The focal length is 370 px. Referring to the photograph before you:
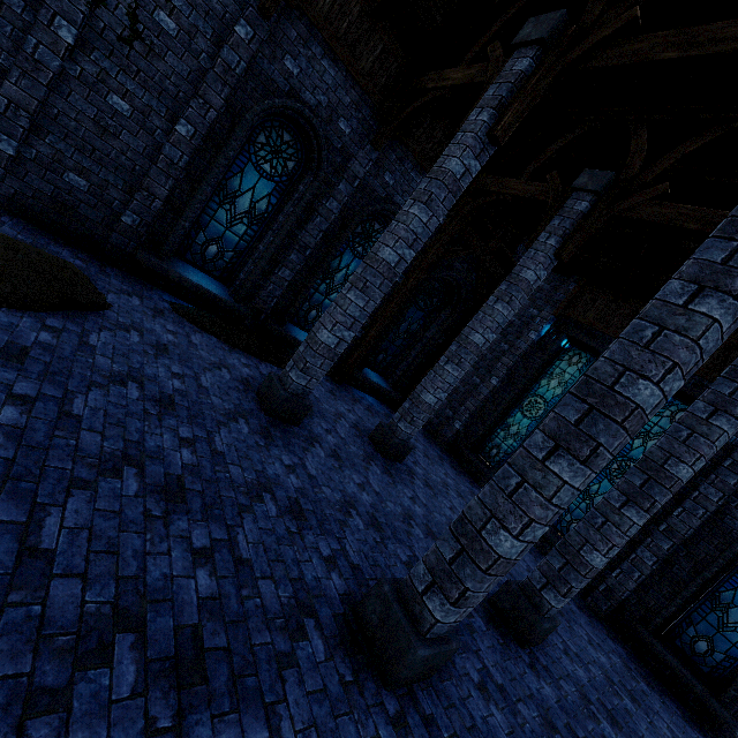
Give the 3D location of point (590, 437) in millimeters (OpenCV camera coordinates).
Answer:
(1773, 548, 2947)

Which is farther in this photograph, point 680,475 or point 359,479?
point 359,479

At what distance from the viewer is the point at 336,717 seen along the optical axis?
271 cm

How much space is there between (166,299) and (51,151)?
2860 mm

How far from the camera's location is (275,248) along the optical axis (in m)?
8.30

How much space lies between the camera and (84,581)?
240 centimetres

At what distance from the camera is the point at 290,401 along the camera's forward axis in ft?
20.2

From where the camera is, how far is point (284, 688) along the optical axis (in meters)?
2.64

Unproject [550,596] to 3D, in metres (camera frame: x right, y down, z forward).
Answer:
(2.58, 3.23, 5.24)

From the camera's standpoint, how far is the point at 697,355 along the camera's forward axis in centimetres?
283

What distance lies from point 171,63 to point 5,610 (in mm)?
7877

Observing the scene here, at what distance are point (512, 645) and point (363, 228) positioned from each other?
910 cm

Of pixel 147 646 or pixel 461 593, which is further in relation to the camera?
pixel 461 593

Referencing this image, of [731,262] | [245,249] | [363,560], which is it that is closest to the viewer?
[731,262]

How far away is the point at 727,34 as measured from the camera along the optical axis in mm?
3732

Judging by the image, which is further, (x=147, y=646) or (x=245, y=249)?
(x=245, y=249)

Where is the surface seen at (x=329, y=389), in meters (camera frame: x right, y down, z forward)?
(-1.07, 0.54, 9.91)

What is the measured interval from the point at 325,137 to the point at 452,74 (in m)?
2.75

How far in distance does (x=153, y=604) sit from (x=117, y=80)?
7.75 m

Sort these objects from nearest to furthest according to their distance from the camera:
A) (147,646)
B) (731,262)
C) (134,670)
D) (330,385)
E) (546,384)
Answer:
(134,670) → (147,646) → (731,262) → (330,385) → (546,384)

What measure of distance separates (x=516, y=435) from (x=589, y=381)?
9.34 m

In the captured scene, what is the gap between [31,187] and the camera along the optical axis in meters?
6.23

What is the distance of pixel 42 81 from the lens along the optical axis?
5660 millimetres
